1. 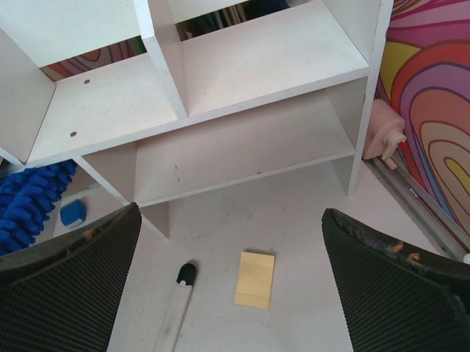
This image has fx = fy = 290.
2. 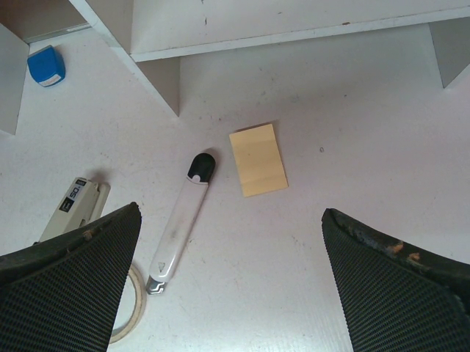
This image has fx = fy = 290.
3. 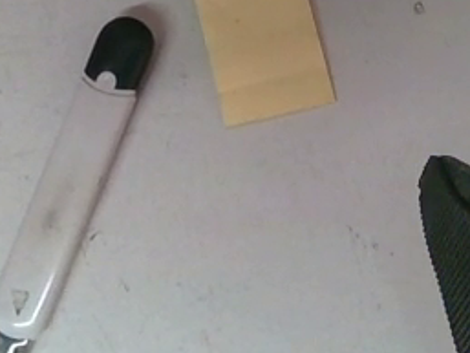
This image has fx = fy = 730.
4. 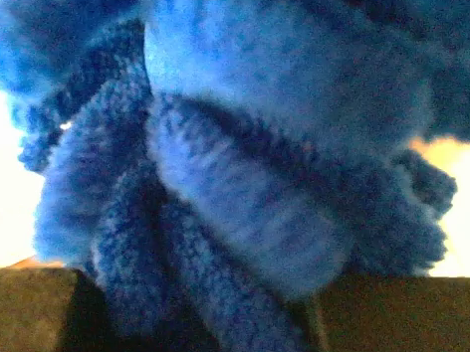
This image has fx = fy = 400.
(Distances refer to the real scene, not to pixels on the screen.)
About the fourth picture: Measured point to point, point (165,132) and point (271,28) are 1 inch apart.
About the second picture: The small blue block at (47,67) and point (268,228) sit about 15 inches from each other.
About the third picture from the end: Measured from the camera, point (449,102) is 12 inches away.
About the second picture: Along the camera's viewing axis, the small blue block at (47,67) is 16 inches out.
